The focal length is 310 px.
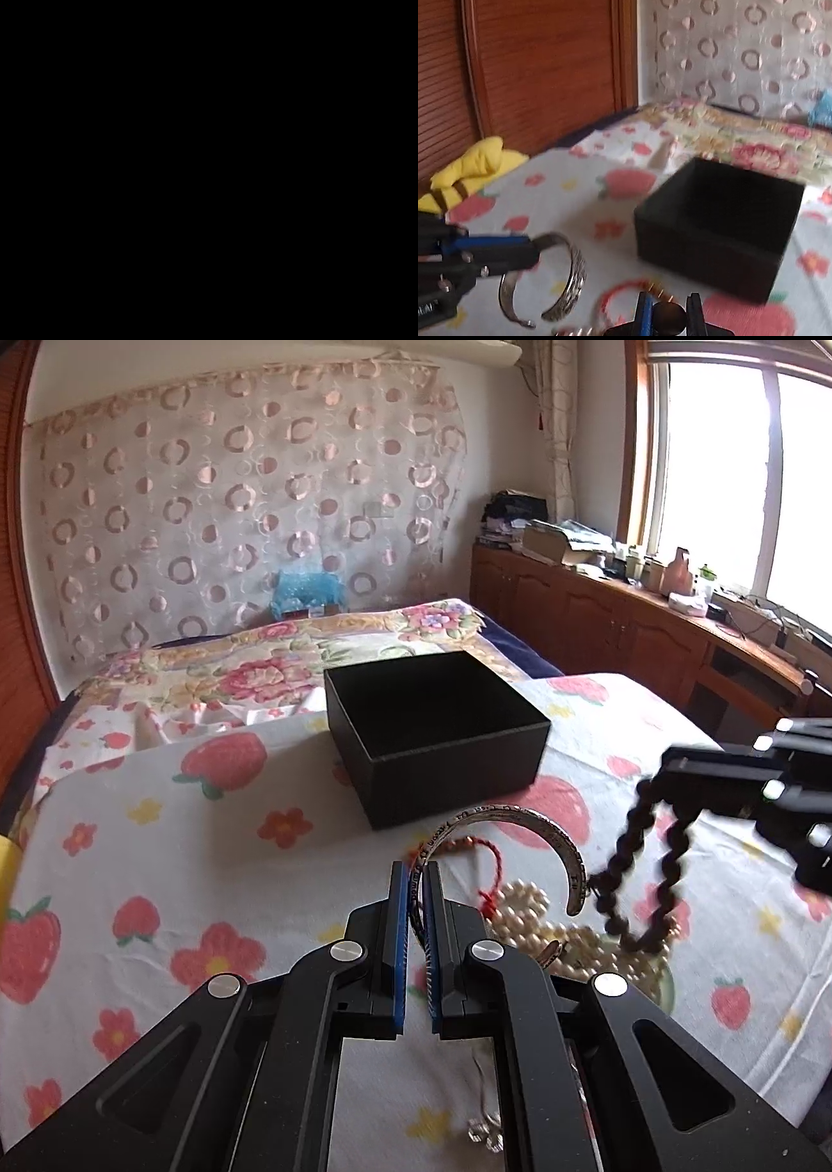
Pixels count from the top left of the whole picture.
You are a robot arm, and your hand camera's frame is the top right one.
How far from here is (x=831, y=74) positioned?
63.37 inches

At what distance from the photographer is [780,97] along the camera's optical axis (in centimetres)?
187.5

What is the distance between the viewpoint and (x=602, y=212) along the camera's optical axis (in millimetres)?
360

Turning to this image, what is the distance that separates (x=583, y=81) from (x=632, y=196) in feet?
3.226

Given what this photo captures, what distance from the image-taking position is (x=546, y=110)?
113.8cm

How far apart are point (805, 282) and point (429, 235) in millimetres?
304

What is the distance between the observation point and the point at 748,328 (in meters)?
0.201

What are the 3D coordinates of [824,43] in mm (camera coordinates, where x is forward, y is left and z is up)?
(1554, -1195, 861)

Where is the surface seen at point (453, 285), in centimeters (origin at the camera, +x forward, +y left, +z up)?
(12.4, 8.4, -5.1)

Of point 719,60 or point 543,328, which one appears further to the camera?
point 719,60

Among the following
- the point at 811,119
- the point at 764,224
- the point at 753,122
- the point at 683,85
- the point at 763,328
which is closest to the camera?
the point at 763,328

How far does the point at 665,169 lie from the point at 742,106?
1.405m

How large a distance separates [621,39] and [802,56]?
117.9 centimetres

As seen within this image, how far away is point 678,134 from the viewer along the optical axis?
1.229 meters

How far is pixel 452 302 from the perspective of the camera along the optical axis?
4.78 inches

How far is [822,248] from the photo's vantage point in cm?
26.6

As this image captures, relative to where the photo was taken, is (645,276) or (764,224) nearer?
(645,276)
